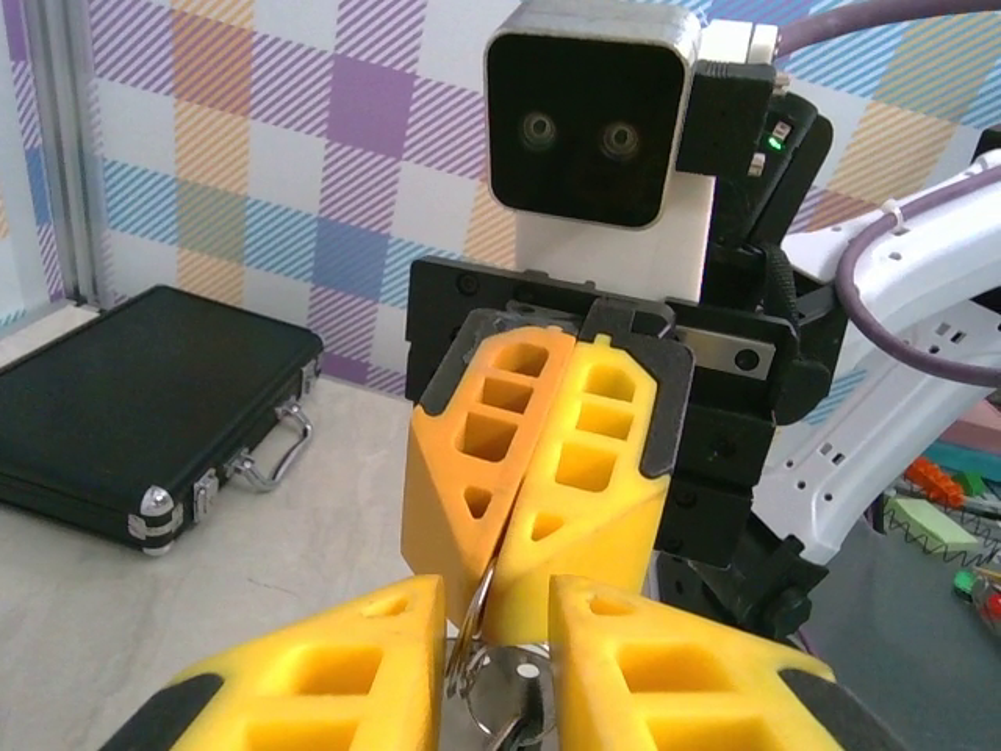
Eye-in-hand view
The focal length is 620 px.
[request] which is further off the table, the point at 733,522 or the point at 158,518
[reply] The point at 733,522.
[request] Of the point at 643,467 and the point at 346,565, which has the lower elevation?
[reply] The point at 346,565.
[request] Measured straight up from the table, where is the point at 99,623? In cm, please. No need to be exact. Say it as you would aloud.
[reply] Zero centimetres.
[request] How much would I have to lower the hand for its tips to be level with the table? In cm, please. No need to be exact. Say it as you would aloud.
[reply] Thirty-three centimetres.
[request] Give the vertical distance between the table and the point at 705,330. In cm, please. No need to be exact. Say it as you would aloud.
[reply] Thirty-five centimetres.
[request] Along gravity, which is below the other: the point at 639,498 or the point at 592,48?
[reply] The point at 639,498.
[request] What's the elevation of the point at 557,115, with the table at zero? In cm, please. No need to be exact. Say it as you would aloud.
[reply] Thirty-nine centimetres.
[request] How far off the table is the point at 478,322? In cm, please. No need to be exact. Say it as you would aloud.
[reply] Thirty-five centimetres.
